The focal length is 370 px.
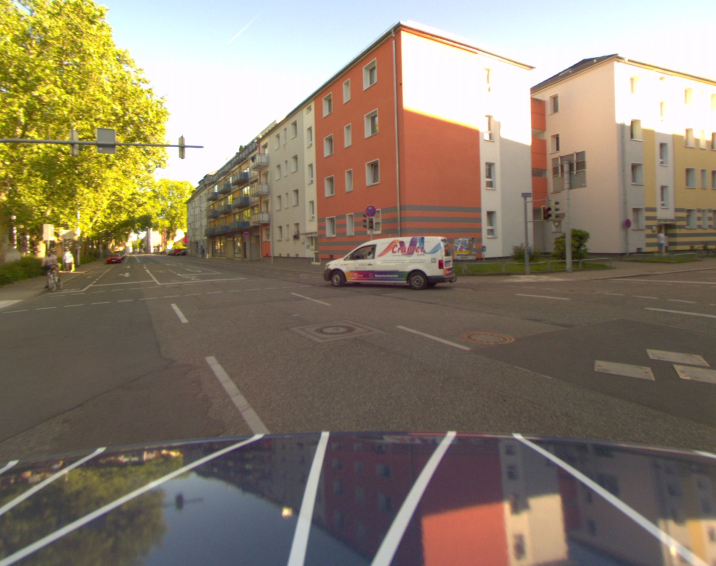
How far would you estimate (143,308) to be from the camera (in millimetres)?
10456

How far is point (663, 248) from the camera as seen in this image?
25.8 metres

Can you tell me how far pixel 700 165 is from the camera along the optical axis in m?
27.1

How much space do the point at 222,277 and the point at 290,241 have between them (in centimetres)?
1120

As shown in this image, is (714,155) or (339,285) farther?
(714,155)

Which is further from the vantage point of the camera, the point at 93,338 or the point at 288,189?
the point at 288,189

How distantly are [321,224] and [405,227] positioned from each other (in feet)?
27.5

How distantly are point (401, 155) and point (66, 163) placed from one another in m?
26.2

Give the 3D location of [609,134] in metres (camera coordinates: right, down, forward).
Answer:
(15.09, -9.09, 23.41)

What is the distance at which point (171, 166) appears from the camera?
69.6ft

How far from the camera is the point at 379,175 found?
1983 cm

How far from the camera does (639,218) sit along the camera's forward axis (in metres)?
24.9

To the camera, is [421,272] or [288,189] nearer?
[421,272]

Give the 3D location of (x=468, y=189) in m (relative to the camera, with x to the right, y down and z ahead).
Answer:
(5.92, -5.15, 20.60)

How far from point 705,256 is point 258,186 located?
3390cm

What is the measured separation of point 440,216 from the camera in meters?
19.6

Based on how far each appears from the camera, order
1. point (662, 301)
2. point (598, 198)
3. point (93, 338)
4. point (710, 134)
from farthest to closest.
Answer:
1. point (710, 134)
2. point (598, 198)
3. point (662, 301)
4. point (93, 338)

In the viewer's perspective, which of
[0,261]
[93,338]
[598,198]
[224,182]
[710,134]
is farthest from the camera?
[224,182]

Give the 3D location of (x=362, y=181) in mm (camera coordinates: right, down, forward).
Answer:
(119, -5896, 21315)

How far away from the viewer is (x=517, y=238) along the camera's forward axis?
23109mm

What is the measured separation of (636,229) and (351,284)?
2107 cm

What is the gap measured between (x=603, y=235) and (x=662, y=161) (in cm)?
690

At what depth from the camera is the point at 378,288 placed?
14.6 m
